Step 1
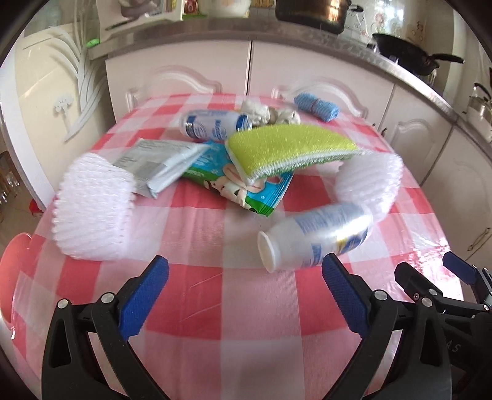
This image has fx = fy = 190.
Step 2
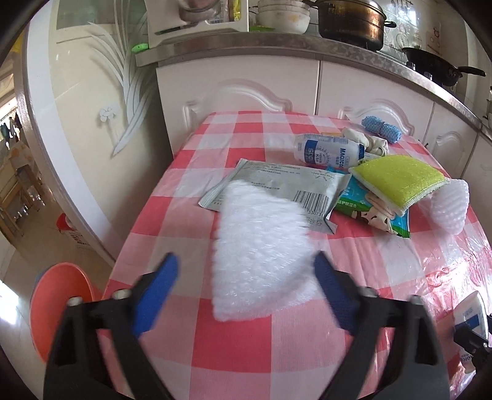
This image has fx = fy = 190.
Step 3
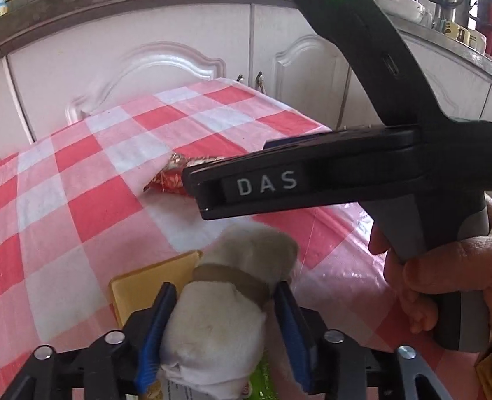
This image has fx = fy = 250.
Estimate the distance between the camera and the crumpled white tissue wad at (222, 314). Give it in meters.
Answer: 0.091 metres.
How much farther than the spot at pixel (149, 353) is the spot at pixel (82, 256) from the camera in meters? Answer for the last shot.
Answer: 0.076 metres.
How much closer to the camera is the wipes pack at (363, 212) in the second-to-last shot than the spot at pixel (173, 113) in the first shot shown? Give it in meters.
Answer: 0.149 metres.
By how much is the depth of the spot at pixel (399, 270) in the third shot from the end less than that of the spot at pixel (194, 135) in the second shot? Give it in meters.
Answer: 0.226 metres.
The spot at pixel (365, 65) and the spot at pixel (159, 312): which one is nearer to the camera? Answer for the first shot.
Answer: The spot at pixel (159, 312).
